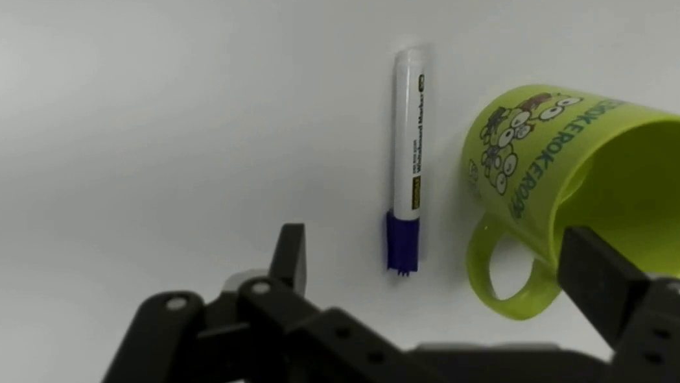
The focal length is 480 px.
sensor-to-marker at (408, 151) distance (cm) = 26.3
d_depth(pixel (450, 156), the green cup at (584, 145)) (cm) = 9.0
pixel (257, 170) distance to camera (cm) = 26.9
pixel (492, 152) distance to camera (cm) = 24.7
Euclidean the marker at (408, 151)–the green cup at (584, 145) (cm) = 9.4
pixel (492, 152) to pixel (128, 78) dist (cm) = 19.1
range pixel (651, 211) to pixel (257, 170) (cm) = 20.8
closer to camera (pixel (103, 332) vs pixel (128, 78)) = pixel (128, 78)
